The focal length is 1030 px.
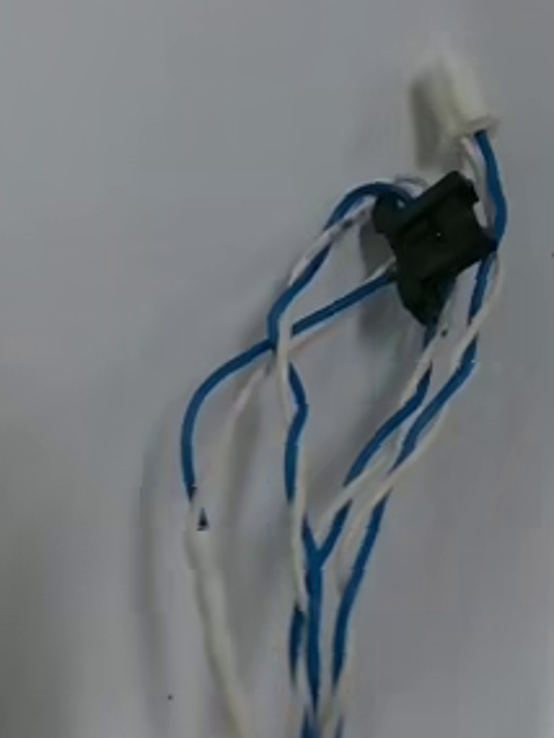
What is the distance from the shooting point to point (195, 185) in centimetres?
11.1

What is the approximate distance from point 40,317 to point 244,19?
0.04m

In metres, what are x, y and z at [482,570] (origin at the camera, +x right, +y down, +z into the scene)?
(0.025, 0.024, 0.121)

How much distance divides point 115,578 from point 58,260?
3.6cm

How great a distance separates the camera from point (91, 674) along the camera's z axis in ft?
0.38

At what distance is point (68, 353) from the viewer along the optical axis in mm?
111

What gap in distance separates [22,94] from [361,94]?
35mm

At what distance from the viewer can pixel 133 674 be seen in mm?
117

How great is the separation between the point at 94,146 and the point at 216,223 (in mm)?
15

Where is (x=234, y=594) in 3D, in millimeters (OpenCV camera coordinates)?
(-5, 26, 117)

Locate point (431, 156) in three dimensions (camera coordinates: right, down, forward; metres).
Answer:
(0.016, -0.022, 0.114)

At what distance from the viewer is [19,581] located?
0.373 ft

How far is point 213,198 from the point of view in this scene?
4.37 inches

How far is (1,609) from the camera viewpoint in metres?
0.11

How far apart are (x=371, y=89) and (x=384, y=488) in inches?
1.69

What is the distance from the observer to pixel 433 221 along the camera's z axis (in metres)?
0.11

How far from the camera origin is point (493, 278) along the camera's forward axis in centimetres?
11.3
